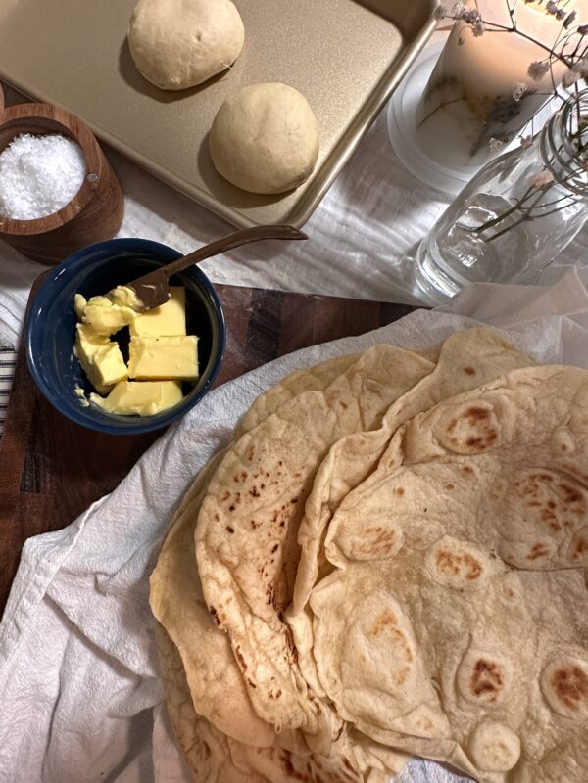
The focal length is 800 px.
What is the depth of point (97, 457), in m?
0.454
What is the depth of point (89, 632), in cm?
43.0
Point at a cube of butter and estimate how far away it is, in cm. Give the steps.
Pixel: (140, 397)
Endpoints: (91, 401), (180, 392)
Size in the image = sqrt((180 - 91)^2 + (401 - 392)^2) = 89 px
Actual size ≈ 4.8 cm
Depth = focal length * actual size / size in the image = 800 * 4.8 / 89 = 43.1 cm
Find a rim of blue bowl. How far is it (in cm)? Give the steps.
Pixel: (75, 266)
Endpoints: (111, 239), (132, 433)
Size in the image = sqrt((132 - 111)^2 + (433 - 239)^2) = 195 px
Actual size ≈ 10.3 cm
Depth = focal length * actual size / size in the image = 800 * 10.3 / 195 = 42.3 cm
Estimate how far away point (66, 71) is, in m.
0.499
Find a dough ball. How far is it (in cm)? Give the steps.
Pixel: (265, 138)
Endpoints: (240, 187), (291, 87)
Size in the image = sqrt((291 - 240)^2 + (187 - 87)^2) = 112 px
Actual size ≈ 6.4 cm
Depth = focal length * actual size / size in the image = 800 * 6.4 / 112 = 45.7 cm
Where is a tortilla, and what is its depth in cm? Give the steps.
Pixel: (212, 644)
Endpoints: (226, 773), (256, 400)
Size in the image = sqrt((256 - 226)^2 + (773 - 400)^2) = 374 px
Actual size ≈ 18.1 cm
Depth = focal length * actual size / size in the image = 800 * 18.1 / 374 = 38.7 cm
